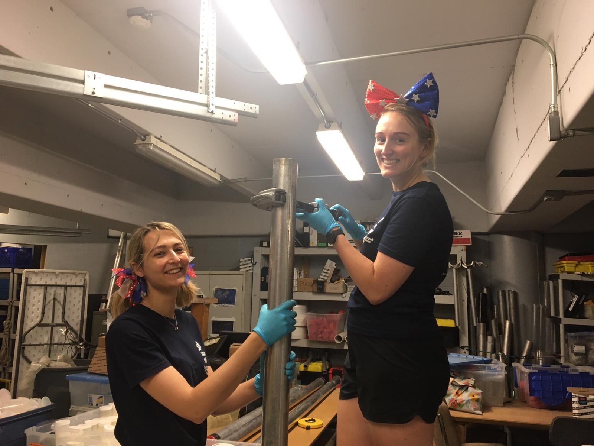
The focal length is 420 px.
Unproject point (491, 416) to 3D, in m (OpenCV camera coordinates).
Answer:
(1.40, 1.39, 3.03)

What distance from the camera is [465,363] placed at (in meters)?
3.34

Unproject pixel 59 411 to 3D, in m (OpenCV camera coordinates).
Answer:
(-2.19, 1.74, 3.89)

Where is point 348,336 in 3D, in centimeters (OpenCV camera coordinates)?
(15, 34, 125)

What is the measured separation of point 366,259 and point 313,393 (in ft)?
10.1

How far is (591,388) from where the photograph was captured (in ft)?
9.77

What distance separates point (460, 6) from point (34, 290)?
19.4 feet

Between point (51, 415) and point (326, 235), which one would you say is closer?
point (326, 235)

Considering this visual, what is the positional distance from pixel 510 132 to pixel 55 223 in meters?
6.75

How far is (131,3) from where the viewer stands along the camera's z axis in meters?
2.46

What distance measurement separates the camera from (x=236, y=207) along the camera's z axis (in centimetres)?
596

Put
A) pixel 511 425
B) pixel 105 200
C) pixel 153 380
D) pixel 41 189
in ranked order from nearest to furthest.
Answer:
pixel 153 380 < pixel 511 425 < pixel 41 189 < pixel 105 200

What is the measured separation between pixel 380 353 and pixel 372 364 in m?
0.04

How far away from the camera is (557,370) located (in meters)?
3.47

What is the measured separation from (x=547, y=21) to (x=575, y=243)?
3.31 metres

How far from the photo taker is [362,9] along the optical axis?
248 cm

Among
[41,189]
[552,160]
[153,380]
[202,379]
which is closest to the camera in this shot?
[153,380]

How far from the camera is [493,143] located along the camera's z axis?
4.18 m

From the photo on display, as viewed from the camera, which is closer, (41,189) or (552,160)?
(552,160)

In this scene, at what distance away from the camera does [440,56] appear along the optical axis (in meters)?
2.97

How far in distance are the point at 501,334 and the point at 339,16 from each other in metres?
3.61

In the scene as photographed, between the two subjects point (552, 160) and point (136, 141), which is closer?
point (552, 160)

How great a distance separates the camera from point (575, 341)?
3873 mm
